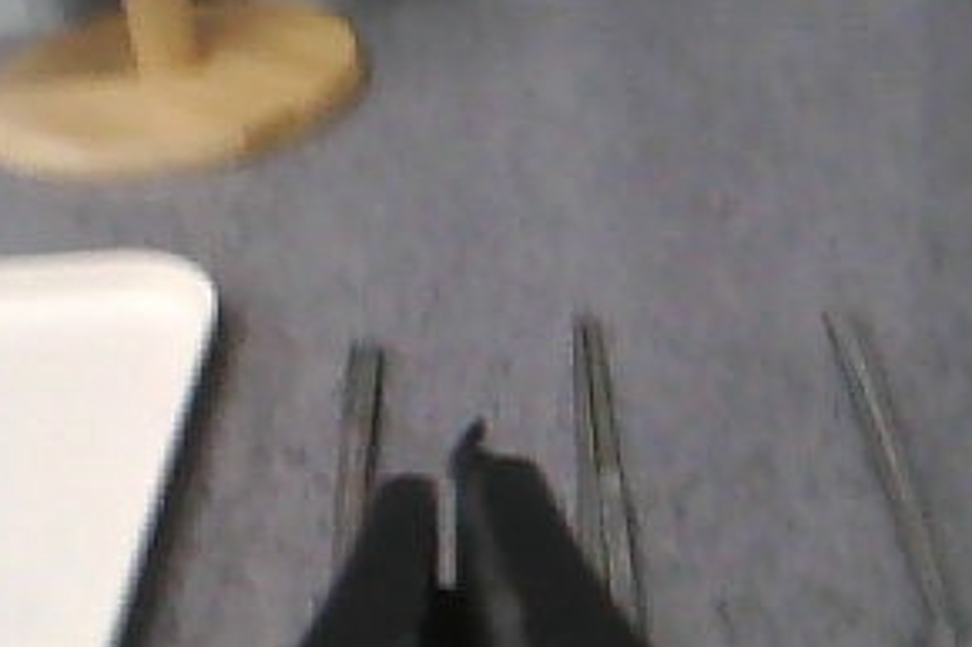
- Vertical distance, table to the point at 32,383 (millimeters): 0
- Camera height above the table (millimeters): 257
